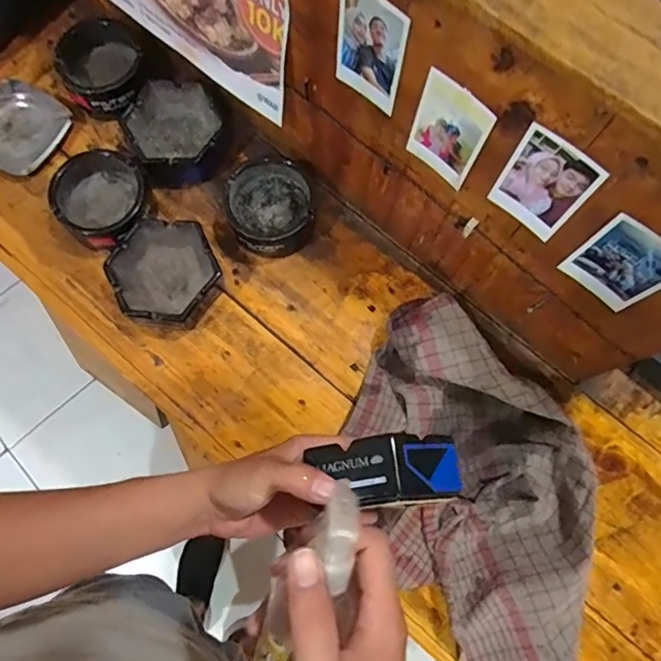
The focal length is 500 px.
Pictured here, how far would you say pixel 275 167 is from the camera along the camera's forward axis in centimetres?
58.0

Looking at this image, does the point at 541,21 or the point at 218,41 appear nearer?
the point at 541,21

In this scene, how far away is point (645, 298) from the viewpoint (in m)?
0.384

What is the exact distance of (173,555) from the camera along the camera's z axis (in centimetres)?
128.1

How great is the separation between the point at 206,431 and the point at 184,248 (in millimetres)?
206

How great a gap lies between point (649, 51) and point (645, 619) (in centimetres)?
49.7

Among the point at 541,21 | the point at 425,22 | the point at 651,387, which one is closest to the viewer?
the point at 541,21

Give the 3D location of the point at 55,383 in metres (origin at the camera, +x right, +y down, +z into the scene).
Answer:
(-0.795, 0.155, 1.414)

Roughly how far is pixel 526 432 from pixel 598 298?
0.535ft

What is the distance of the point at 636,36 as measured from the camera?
0.994 feet

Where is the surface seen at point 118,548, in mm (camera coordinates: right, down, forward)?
(-157, 161, 357)

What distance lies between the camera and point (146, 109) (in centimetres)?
59.4

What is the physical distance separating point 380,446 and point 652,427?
0.380 meters

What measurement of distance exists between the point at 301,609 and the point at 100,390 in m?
1.337

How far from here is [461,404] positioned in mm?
533

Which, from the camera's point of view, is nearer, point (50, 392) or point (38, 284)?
point (38, 284)

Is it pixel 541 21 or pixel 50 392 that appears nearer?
pixel 541 21

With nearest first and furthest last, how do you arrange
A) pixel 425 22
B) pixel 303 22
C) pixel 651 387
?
1. pixel 425 22
2. pixel 303 22
3. pixel 651 387

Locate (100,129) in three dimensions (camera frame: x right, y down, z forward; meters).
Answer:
(-0.282, -0.246, 0.617)

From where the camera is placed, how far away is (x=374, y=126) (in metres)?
0.461

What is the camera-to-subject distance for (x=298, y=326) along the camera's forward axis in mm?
560

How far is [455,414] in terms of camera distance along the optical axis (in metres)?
0.528

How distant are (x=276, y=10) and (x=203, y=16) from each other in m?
0.108
